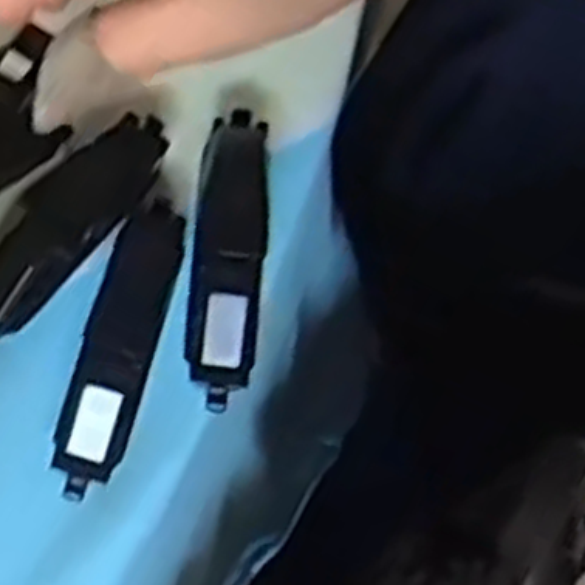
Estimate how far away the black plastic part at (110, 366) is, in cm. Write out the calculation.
Edge pixels: (162, 197), (73, 499)
Real size ≈ 8.3 cm
Size in pixels = √((162 − 73)² + (499 − 197)²) = 315 px
Focal length ≈ 1160 px
Depth = focal length × real size ÷ size in pixels = 1160 × 8.3 ÷ 315 = 30.6 cm
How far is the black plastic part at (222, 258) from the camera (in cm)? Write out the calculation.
Edge pixels: (241, 107), (218, 411)
Real size ≈ 8.2 cm
Size in pixels = √((241 − 218)² + (411 − 107)²) = 305 px
Depth = focal length × real size ÷ size in pixels = 1160 × 8.2 ÷ 305 = 31.2 cm
